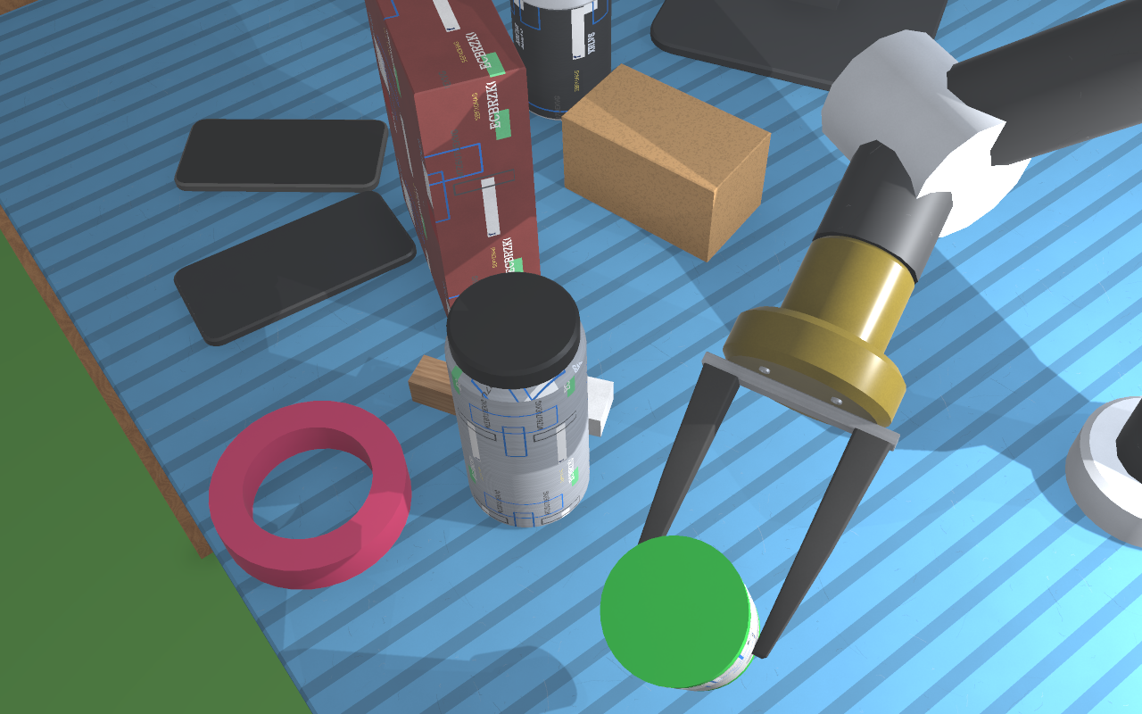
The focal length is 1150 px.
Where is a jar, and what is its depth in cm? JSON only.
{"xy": [520, 396], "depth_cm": 56.9}
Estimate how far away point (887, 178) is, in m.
0.518
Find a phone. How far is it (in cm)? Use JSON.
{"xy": [283, 155], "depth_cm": 86.4}
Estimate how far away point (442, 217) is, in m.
0.669
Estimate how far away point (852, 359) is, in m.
0.485
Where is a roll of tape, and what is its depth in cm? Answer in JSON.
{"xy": [330, 548], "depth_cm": 64.6}
